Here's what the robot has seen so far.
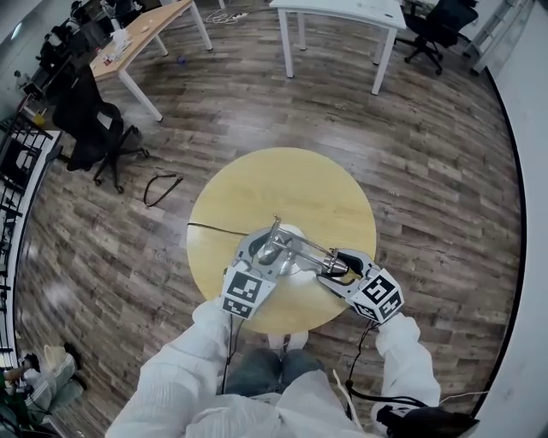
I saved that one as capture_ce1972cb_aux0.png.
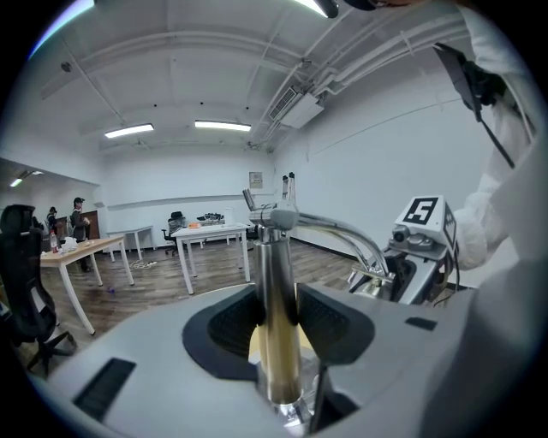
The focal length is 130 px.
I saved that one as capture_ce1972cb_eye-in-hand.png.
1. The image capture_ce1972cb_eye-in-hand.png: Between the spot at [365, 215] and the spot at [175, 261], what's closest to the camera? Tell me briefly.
The spot at [365, 215] is closest.
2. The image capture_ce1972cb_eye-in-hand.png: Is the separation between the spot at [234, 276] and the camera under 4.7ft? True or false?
False
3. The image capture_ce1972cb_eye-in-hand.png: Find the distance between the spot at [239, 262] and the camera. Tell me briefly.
I'd say 6.9ft.
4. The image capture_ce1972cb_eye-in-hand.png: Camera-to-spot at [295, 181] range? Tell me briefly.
I'd estimate 11.0ft.
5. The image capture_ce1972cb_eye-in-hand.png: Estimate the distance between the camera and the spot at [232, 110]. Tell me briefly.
Roughly 8.0ft from the viewpoint.
